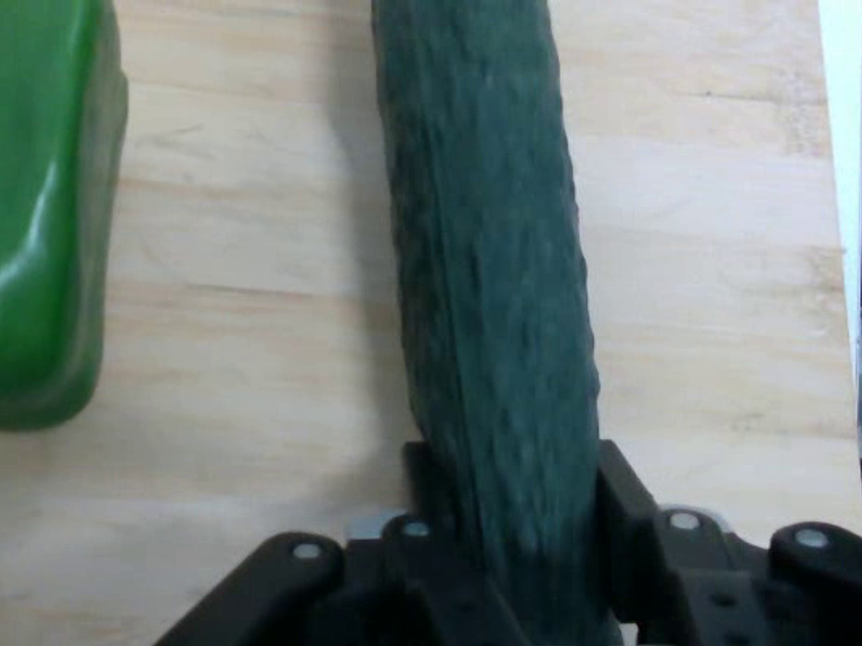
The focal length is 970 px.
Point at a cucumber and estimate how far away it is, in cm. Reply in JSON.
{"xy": [489, 289], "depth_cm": 17.4}
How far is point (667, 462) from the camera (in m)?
0.223
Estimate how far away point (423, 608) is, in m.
0.121
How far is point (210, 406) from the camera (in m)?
0.212
